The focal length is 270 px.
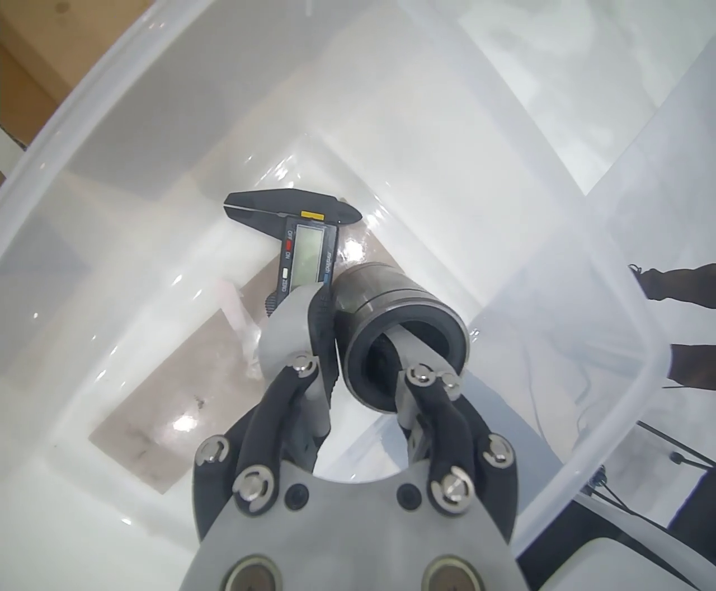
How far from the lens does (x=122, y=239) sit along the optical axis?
0.143m

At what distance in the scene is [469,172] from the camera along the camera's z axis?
170 mm

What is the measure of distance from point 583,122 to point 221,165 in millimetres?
248

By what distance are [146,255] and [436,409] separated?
167 millimetres

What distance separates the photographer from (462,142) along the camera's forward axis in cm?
16.7

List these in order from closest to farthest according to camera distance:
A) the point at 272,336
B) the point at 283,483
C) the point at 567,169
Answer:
the point at 283,483 → the point at 272,336 → the point at 567,169

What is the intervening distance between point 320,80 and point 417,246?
0.112 metres

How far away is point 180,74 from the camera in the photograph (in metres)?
0.135

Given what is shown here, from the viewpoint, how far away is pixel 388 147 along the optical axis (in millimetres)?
160

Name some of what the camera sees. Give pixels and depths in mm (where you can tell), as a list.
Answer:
- clear bin [446, 139]
- caliper [305, 252]: 143 mm

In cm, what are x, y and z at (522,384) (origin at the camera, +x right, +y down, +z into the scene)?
(12.9, 5.8, 19.9)

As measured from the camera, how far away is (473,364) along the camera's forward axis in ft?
0.623

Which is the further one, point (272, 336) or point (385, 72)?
point (385, 72)

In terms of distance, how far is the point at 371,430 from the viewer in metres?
0.185

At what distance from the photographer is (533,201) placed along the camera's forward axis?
7.09 inches

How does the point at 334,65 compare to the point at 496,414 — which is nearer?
the point at 334,65

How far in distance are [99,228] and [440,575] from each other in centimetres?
20.5

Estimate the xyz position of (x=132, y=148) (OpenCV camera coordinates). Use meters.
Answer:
(-0.120, -0.087, 0.138)
